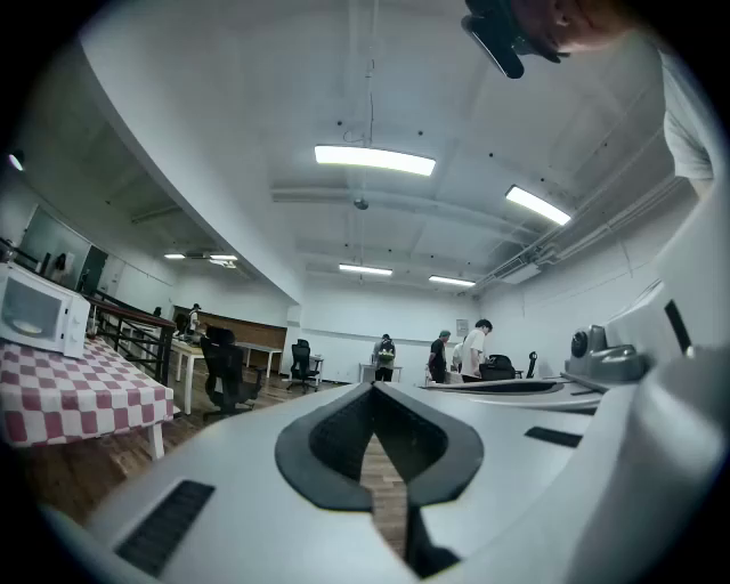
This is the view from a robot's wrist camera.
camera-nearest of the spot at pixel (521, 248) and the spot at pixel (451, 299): the spot at pixel (521, 248)
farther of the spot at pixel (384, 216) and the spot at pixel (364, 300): the spot at pixel (364, 300)
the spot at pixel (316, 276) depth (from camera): 16.4 feet
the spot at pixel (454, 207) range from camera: 8.2 feet
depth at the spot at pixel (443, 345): 11.2 feet
